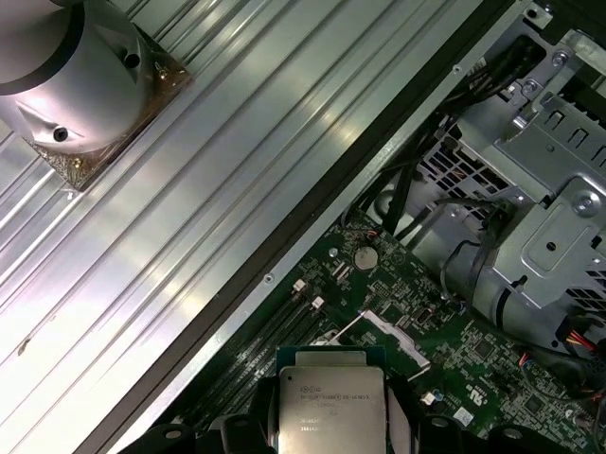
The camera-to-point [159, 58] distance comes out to 36.3 cm.
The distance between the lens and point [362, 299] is 31.8 cm.
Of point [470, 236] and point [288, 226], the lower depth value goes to point [288, 226].
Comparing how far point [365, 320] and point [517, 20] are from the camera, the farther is point [365, 320].
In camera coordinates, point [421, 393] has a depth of 30.2 cm.
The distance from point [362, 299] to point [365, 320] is 1.8 cm.
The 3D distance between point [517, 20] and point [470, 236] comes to 18.3 cm.
